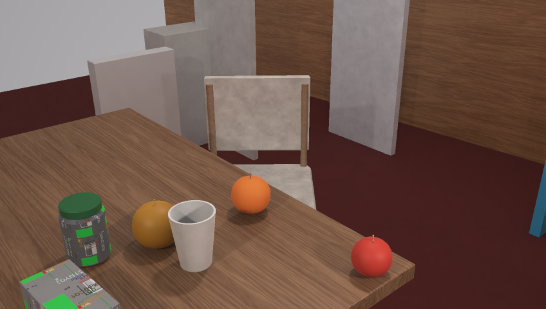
How far is the point at (214, 239) beyond the point at (73, 268) as seen from the camera? No need to be exact.
The point at (214, 239) sits 174 mm further back.
How far apart are the cup seen at (194, 234) and the point at (142, 253) in real space, point to point? No need to be exact.
It's about 136 mm.
Depth of the jar seen at (84, 229) from the viewer? No need to be exact.
It's about 797 mm away.
How much distance lies between the point at (73, 268) and the jar seen at (84, 229), point to point? No need to be exact.
~83 mm
